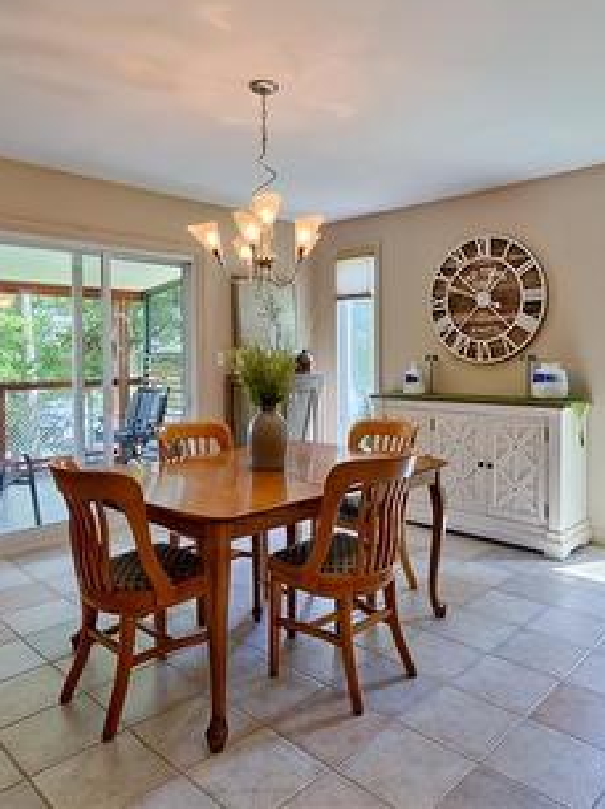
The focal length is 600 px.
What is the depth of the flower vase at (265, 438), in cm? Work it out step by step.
Edge pixels: (268, 406), (266, 472)
Real size ≈ 30.0 cm
Apparent size = √((268 − 266)² + (472 − 406)²) = 66 px
Depth = focal length × real size ÷ apparent size = 600 × 30.0 ÷ 66 = 272.7 cm
